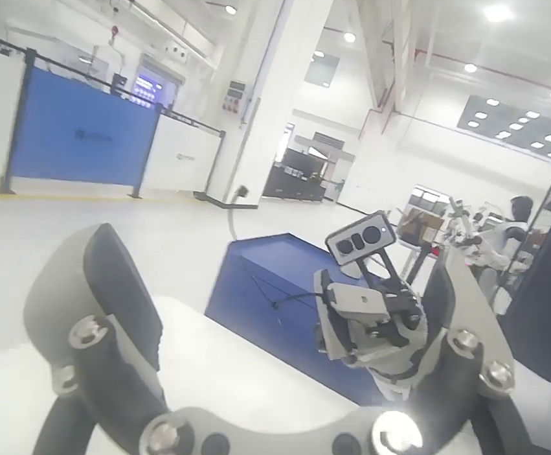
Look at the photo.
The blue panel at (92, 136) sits 3.1 m from the camera.
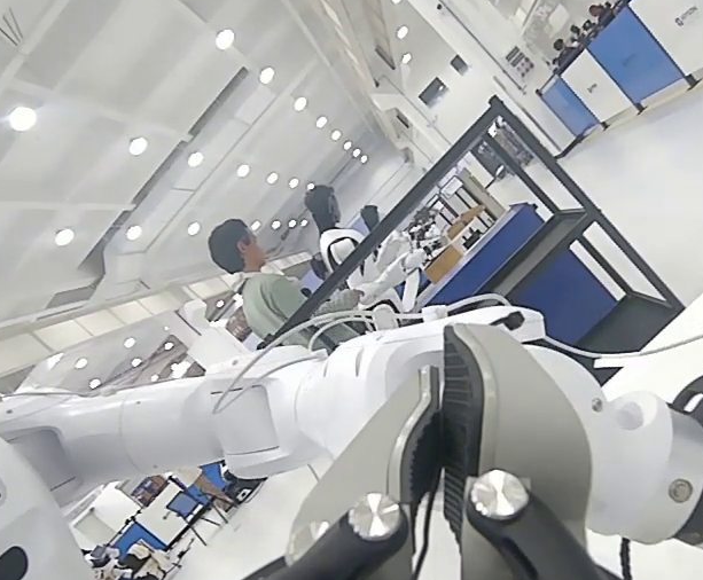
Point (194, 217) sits 6.7 m from the camera.
